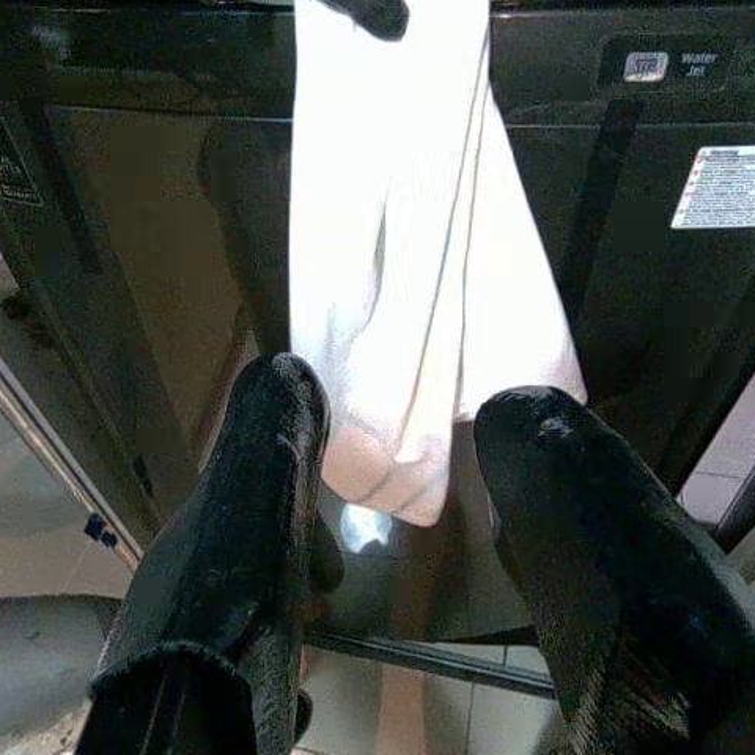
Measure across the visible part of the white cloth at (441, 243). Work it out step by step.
True size ≈ 13.9 cm
Edge pixels: (289, 280), (534, 222)
Apparent size = √((534 - 289)² + (280 - 222)²) = 252 px
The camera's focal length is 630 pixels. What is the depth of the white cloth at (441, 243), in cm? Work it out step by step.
Distance from the camera = focal length × true size / apparent size = 630 × 13.9 / 252 = 34.8 cm
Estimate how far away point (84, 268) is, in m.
0.467
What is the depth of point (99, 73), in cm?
34.7
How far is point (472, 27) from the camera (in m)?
0.274
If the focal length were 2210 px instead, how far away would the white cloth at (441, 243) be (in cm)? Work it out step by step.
Distance from the camera = focal length × true size / apparent size = 2210 × 13.9 / 252 = 121.9 cm
